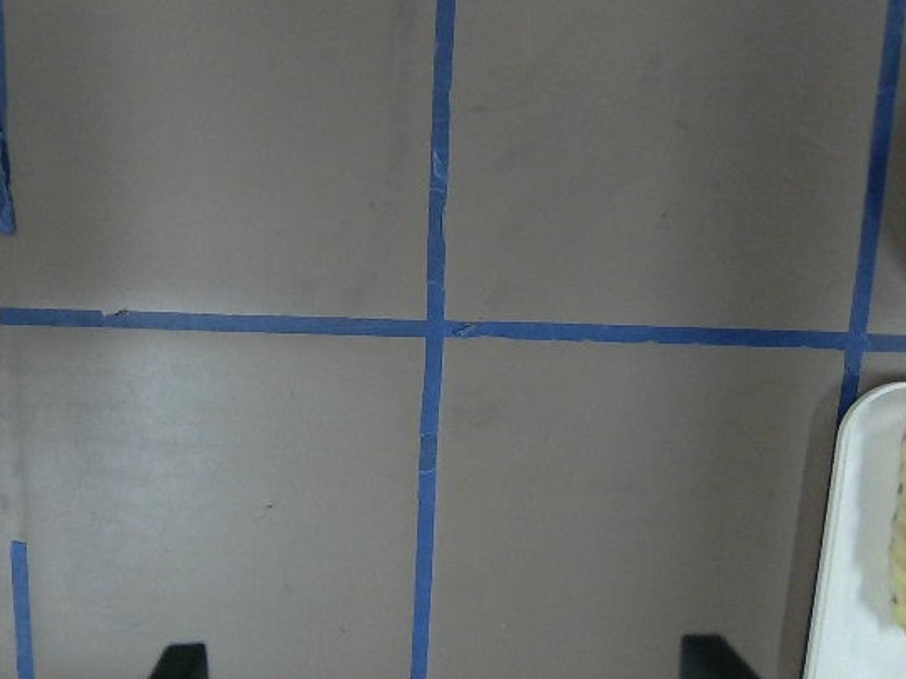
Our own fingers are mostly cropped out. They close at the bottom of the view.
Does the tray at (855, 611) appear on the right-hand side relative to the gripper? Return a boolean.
True

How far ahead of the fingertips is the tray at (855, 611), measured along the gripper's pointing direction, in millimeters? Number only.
291

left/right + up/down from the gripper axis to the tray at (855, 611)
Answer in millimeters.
right: 269; down: 115

